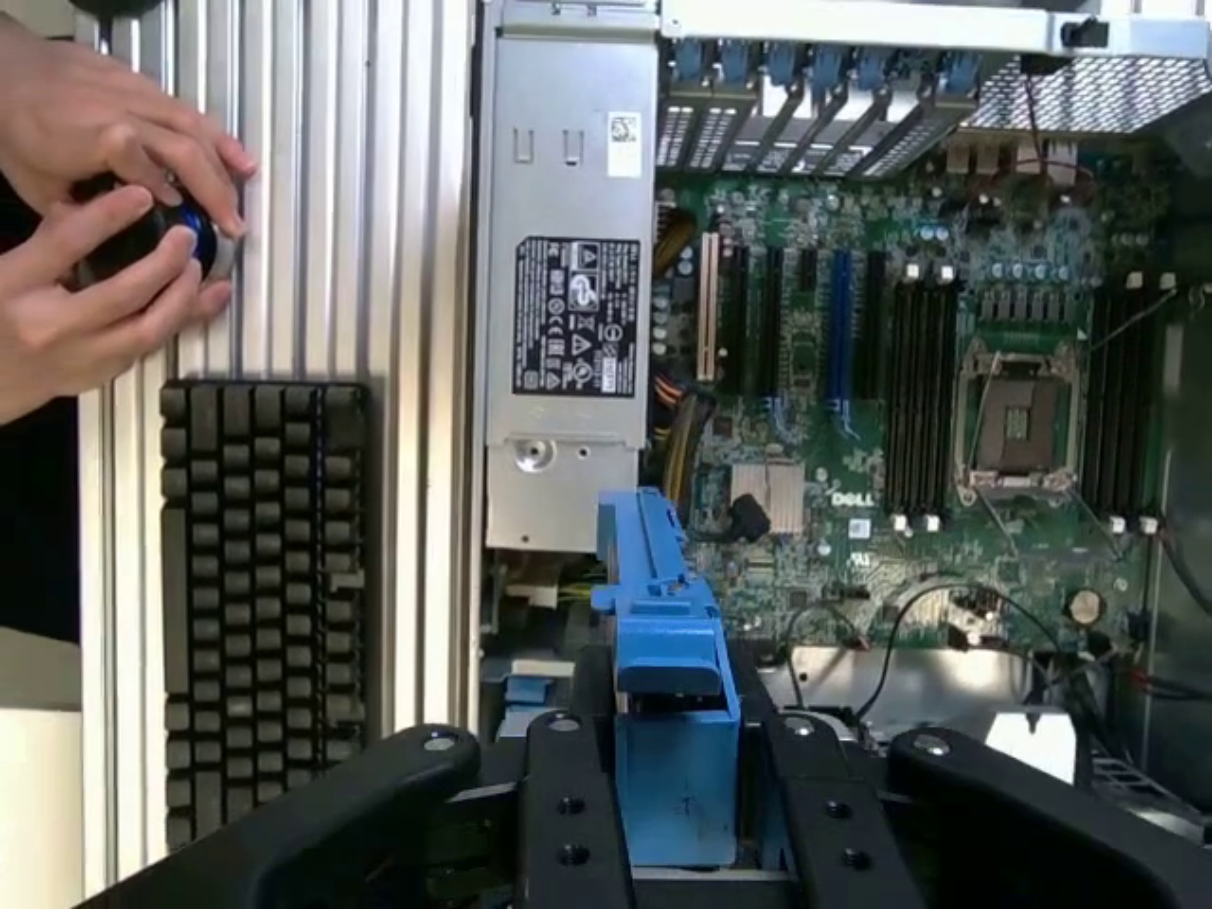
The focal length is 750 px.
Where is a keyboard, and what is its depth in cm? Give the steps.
Pixel: (267, 589)
Edges: (163, 615), (363, 612)
Span in pixels = √((363 - 163)² + (615 - 612)²) = 200 px
True span ≈ 12.1 cm
Depth = focal length × true span / span in pixels = 750 × 12.1 / 200 = 45.4 cm
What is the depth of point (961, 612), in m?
0.469
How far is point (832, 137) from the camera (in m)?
0.389
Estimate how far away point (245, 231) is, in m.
0.466
